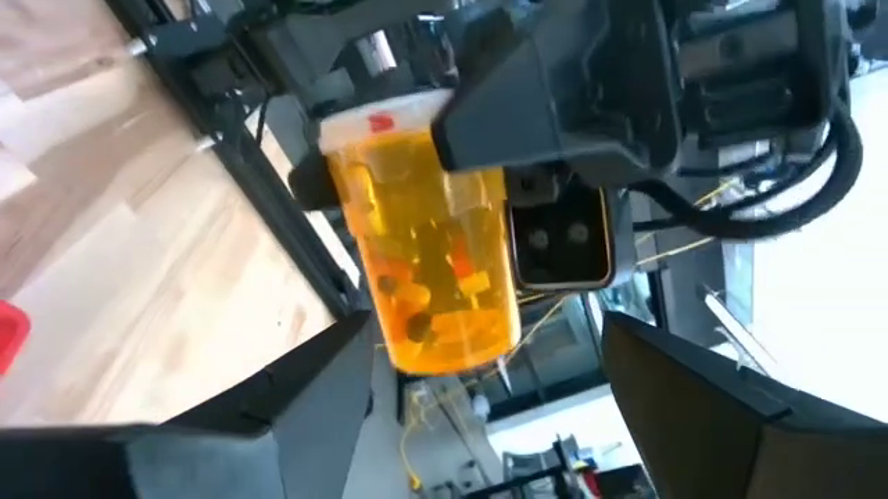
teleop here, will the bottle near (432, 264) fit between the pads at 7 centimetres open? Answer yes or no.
yes
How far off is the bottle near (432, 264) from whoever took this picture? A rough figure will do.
0.11 metres
